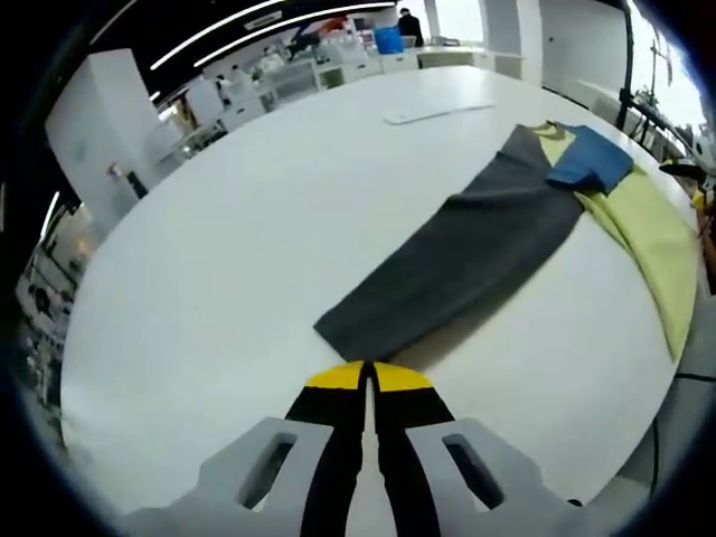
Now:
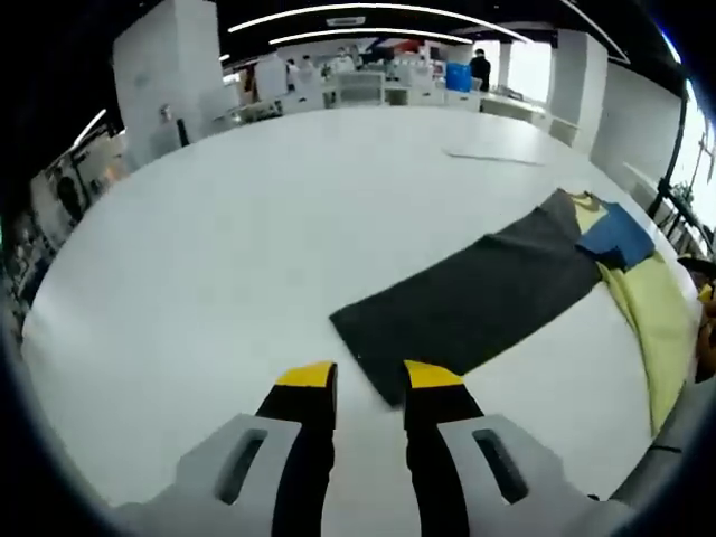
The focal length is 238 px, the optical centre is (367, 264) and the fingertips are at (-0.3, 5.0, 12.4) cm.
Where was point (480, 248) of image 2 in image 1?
[448, 212]
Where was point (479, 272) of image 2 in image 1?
[451, 239]
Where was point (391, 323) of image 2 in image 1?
[373, 316]
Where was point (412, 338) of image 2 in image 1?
[397, 323]
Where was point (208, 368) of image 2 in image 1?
[225, 406]
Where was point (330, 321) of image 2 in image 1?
[315, 330]
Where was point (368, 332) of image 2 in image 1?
[353, 330]
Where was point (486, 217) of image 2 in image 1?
[446, 178]
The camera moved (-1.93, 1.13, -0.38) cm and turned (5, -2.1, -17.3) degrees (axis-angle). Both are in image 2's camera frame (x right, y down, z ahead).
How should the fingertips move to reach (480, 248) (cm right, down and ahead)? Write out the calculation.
In image 1: (448, 212)
Lens distortion: too large to triangulate
Estimated depth ≈ 23.2 cm
Right of the camera ≈ 12.0 cm
Down from the camera ≈ -1.7 cm
Offset = (right, down, depth) - fingertips = (12.0, -1.7, 23.2) - (-0.3, 5.0, 12.4) = (12.3, -6.7, 10.8) cm
If I closed now, would that point be between the fingertips? no
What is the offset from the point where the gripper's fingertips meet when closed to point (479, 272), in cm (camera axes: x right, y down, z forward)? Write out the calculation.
In image 1: (451, 239)
Lens distortion: too large to triangulate
Estimated depth ≈ 21.0 cm
Right of the camera ≈ 10.7 cm
Down from the camera ≈ 0.7 cm
Offset = (right, down, depth) - fingertips = (10.7, 0.7, 21.0) - (-0.3, 5.0, 12.4) = (11.0, -4.3, 8.6) cm
If I closed now, would that point be between the fingertips? no
